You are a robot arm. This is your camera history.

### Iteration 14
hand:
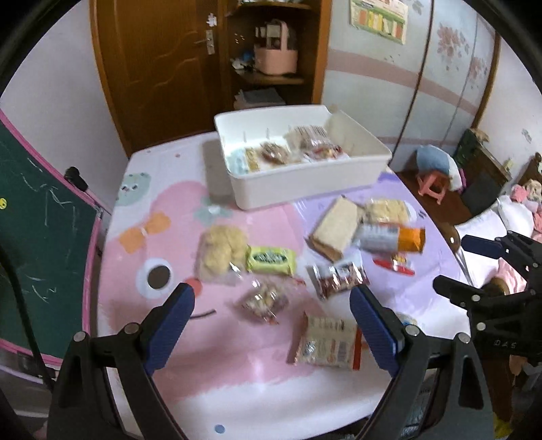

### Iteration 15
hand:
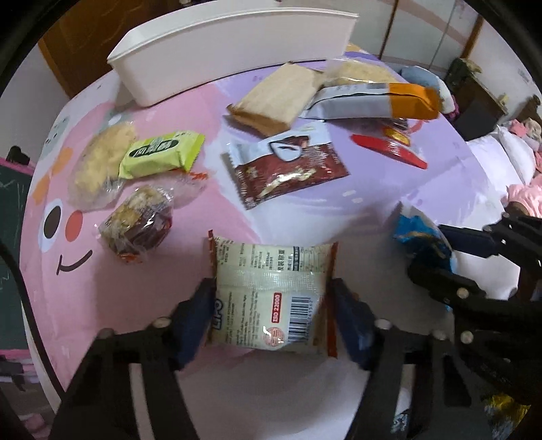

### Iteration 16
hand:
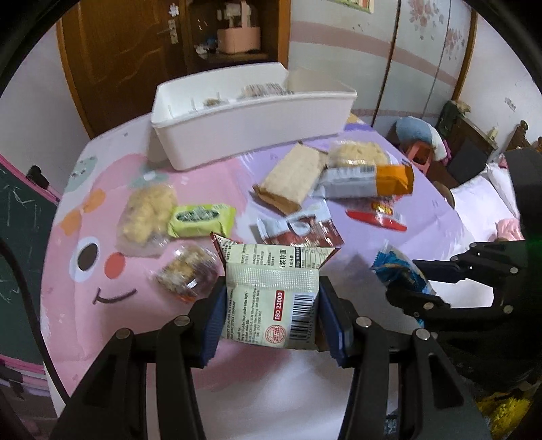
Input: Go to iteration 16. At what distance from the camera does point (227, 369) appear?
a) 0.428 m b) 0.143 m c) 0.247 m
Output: b
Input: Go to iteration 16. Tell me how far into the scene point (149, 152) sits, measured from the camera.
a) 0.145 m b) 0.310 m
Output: b

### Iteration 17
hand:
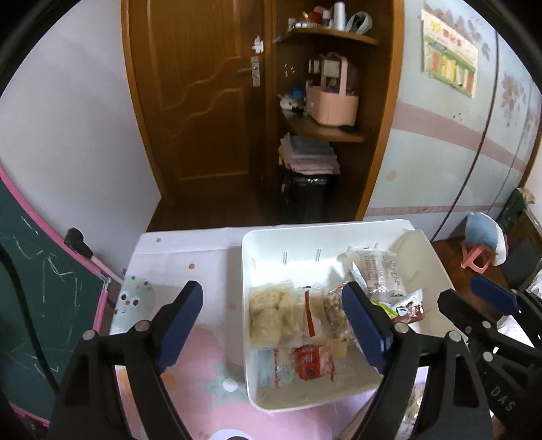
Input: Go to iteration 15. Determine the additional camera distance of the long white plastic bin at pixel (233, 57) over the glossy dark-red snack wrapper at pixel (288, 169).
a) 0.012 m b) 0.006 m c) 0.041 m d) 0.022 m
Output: c
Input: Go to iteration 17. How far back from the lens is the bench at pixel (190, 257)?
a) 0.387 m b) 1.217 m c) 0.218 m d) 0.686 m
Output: a

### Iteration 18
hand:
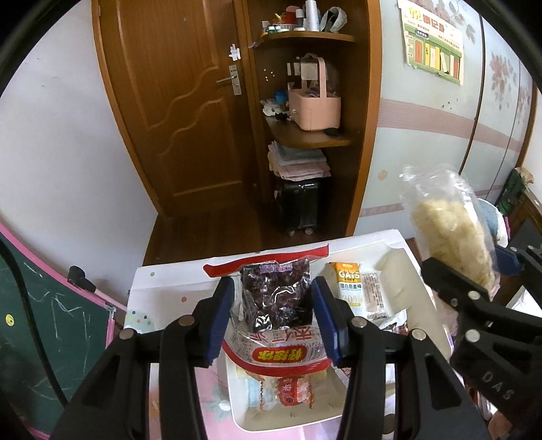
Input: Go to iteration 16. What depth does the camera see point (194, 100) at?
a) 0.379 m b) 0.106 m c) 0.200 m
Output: a
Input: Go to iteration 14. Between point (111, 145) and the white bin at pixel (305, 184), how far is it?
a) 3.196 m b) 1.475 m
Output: b
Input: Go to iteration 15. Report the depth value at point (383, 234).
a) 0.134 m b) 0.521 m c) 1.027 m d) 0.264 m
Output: a
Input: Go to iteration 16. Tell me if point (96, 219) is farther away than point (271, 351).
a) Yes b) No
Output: a
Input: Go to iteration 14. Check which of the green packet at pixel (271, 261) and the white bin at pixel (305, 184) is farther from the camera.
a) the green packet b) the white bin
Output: b
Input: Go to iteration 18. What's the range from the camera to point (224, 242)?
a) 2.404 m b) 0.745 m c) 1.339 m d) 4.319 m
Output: c
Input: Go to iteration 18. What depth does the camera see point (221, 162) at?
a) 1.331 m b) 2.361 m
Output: a
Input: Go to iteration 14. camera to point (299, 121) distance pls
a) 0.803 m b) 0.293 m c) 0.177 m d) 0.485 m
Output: d
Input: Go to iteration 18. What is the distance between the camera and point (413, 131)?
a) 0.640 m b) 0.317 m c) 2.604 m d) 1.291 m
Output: a
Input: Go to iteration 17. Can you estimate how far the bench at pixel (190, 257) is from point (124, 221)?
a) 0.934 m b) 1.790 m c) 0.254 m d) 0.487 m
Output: a
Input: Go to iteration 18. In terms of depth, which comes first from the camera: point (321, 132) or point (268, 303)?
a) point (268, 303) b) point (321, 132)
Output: a
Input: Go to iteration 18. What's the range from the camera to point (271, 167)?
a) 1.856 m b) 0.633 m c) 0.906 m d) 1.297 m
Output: d
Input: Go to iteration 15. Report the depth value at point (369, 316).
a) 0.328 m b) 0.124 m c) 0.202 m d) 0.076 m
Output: d
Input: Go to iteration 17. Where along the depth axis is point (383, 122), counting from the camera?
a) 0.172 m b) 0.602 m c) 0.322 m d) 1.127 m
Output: b
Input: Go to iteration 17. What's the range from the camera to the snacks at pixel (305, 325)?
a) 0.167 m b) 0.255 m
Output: b
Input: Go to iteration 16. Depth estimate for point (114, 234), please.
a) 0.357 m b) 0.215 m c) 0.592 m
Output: b
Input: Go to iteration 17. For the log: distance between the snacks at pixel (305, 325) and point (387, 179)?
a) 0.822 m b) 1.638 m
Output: a
